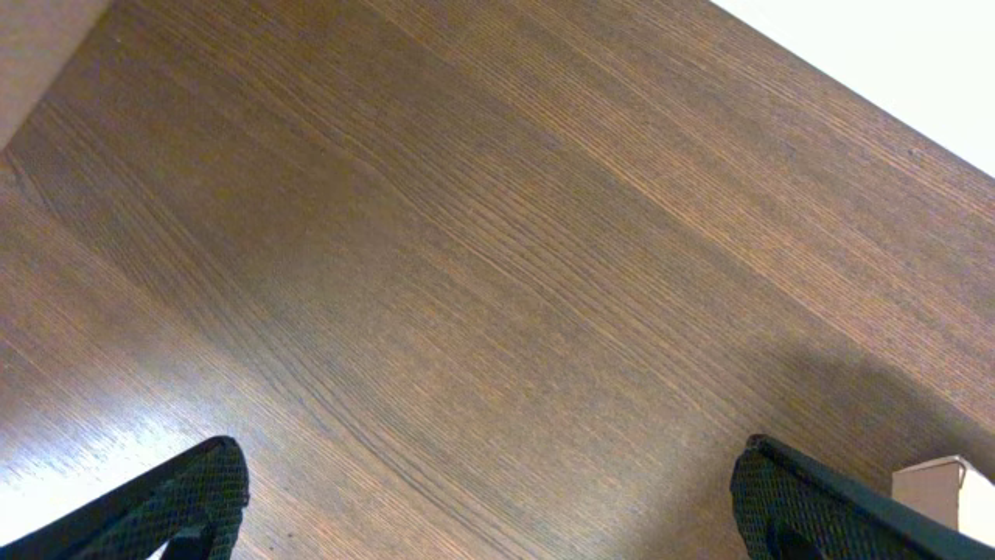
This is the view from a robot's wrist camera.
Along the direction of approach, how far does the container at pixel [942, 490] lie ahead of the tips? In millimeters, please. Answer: 156
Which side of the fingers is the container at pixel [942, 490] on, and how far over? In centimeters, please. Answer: right 28.0
